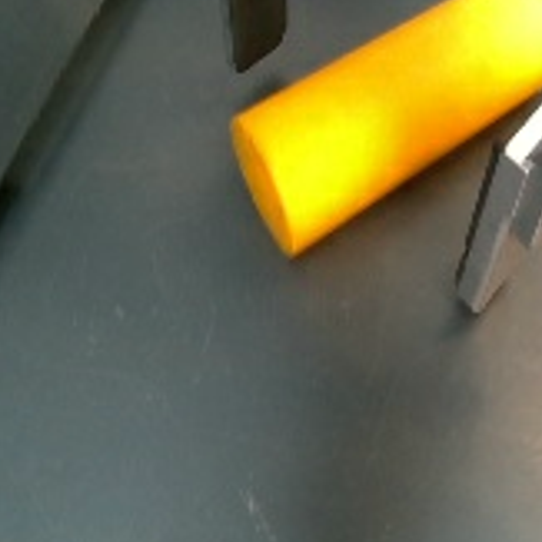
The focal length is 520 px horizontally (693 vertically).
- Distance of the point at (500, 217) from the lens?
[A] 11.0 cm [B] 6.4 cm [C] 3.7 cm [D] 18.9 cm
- A
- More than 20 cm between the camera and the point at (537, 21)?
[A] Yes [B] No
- B
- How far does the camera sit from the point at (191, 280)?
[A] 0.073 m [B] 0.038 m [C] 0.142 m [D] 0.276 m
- C
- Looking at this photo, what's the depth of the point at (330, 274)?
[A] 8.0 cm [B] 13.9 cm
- B
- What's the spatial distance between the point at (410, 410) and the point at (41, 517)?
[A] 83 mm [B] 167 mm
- A
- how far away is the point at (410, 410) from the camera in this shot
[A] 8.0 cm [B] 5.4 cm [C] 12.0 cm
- C
